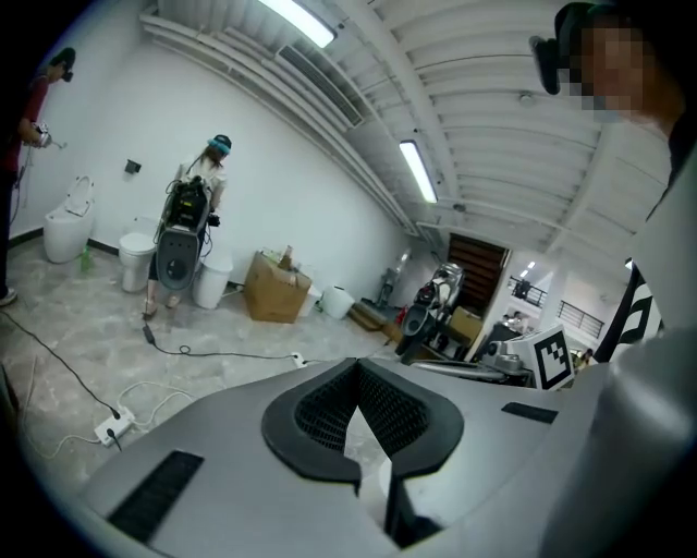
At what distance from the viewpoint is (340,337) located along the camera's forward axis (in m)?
2.357

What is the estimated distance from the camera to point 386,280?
4.385 metres

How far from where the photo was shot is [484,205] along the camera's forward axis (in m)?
1.900

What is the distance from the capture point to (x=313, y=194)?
7.732 ft

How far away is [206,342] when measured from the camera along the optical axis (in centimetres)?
100.0

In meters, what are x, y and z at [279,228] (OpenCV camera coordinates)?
(-1.075, -0.728, 2.215)

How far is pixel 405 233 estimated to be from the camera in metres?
4.492

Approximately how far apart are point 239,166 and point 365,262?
2930 millimetres

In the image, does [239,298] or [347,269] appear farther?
[347,269]

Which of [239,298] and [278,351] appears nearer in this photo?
[278,351]

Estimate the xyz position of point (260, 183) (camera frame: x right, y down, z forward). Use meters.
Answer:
(-1.209, -1.238, 1.811)

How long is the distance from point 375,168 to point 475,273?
3289 mm

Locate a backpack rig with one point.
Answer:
(191, 223)

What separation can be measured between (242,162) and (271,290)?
1.626 m

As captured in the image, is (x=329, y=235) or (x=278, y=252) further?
(x=329, y=235)

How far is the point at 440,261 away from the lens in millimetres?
5129

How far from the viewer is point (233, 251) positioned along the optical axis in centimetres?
190.6

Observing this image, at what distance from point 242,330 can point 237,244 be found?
3.881 ft
